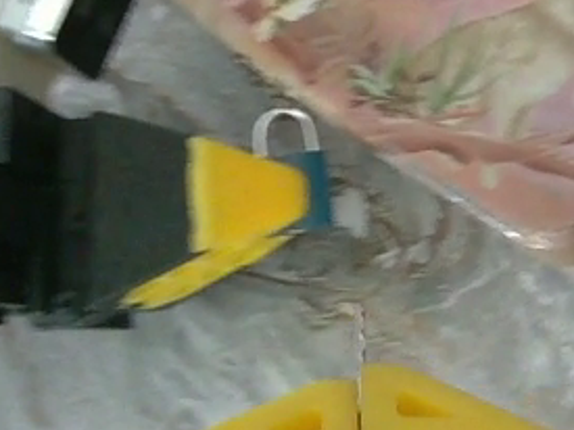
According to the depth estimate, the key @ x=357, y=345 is 29.1 centimeters from the camera.
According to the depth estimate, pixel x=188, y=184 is 24.5 centimeters from the camera.
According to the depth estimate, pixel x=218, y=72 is 38.2 centimeters from the camera.
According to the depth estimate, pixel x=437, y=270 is 28.1 centimeters from the camera.
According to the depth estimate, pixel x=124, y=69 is 42.5 centimeters from the camera.
